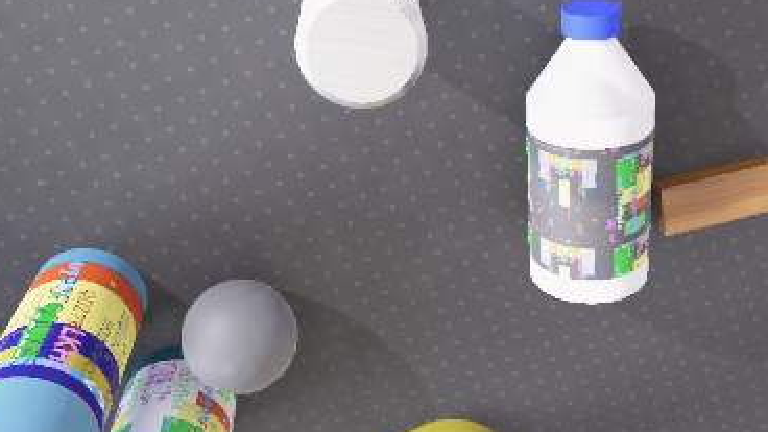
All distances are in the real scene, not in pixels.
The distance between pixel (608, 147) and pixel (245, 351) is 23 cm.
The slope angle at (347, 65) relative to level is 0°.
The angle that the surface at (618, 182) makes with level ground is 14°.
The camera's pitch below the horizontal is 61°.
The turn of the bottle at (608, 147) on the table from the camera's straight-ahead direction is 2°.
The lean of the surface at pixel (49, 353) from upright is 0°.
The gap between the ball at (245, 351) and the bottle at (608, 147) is 14 cm.
